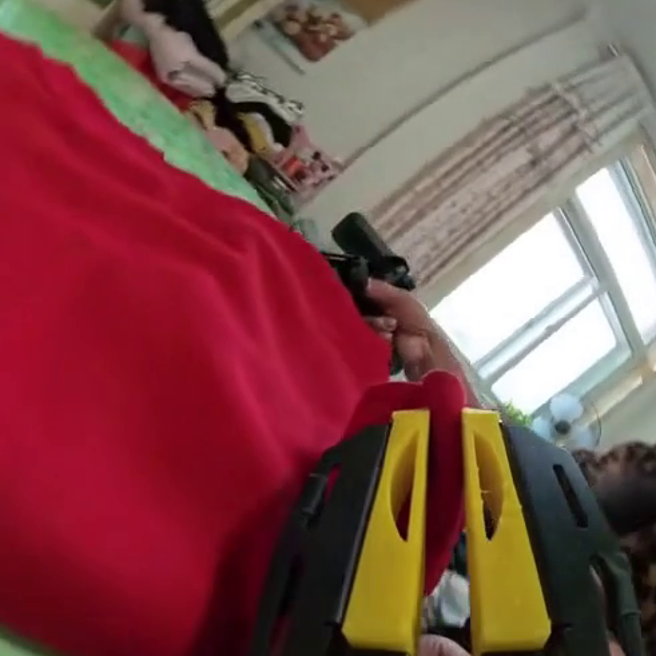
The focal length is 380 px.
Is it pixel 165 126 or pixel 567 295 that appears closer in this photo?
pixel 165 126

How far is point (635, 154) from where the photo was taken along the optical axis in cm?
213.8

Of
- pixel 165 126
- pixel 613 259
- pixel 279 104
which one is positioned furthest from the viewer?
pixel 613 259

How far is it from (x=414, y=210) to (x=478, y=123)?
755mm

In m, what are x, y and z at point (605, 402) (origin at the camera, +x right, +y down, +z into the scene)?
(2.540, 0.596, 2.765)

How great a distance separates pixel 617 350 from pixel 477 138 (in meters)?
2.402

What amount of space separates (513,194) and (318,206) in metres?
1.205

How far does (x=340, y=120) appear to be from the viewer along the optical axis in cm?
226.1

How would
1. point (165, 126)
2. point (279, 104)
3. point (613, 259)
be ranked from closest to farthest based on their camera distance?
point (165, 126) < point (279, 104) < point (613, 259)

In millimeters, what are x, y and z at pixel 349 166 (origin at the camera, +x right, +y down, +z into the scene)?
(88, -999, 2275)

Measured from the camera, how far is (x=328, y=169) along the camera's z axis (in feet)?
7.604

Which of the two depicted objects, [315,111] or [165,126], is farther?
[315,111]

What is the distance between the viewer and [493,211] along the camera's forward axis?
2.174 m

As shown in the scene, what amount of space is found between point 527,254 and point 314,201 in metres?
1.675

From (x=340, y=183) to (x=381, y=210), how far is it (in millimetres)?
317

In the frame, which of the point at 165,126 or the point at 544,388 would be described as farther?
the point at 544,388

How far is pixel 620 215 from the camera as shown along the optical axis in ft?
8.020

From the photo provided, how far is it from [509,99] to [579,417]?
2.307 m

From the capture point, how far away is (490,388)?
2913 mm

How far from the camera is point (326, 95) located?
87.41 inches

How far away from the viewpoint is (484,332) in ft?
9.485

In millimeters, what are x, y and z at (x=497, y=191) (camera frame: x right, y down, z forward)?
(993, -897, 2146)

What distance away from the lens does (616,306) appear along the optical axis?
262.6 cm
